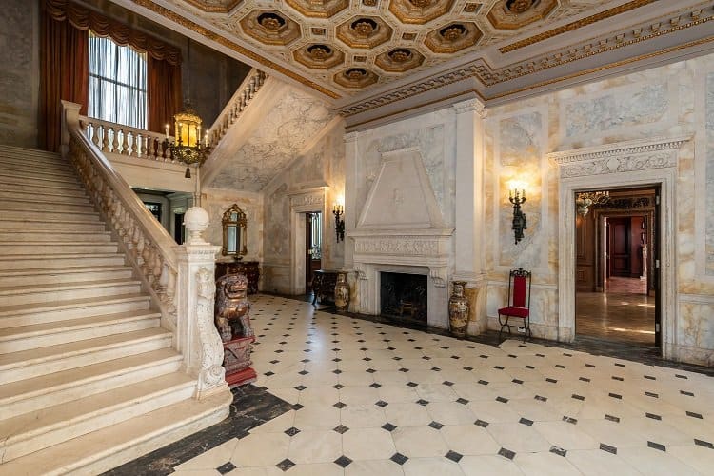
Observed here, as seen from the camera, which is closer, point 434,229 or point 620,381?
point 620,381

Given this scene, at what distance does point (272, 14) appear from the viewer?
4.64m

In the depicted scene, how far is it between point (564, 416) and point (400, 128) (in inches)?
210

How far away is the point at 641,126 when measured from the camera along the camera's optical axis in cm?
463

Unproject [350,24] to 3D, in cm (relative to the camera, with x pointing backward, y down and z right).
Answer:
(-486, -314, -9)

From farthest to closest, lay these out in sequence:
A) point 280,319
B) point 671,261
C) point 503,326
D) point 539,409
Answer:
point 280,319 → point 503,326 → point 671,261 → point 539,409

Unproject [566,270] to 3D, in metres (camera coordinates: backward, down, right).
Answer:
(-5.20, 0.52, 3.30)

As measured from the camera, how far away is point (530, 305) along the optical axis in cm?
550

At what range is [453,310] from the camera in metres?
5.48

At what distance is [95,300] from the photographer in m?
3.41

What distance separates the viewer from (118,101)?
9.11m

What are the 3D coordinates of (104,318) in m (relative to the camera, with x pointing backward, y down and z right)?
(-3.21, 0.78, -2.46)

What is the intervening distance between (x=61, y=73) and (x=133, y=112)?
166 centimetres

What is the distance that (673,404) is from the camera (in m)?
3.20

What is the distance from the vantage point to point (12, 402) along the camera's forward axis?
7.30ft

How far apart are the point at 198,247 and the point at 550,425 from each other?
3.46 m

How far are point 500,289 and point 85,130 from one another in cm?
873

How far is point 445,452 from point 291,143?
765cm

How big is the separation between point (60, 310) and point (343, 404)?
2789mm

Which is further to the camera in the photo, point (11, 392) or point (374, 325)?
point (374, 325)

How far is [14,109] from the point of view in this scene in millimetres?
7516

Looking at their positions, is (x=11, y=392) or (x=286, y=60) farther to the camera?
(x=286, y=60)

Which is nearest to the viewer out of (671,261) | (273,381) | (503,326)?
(273,381)
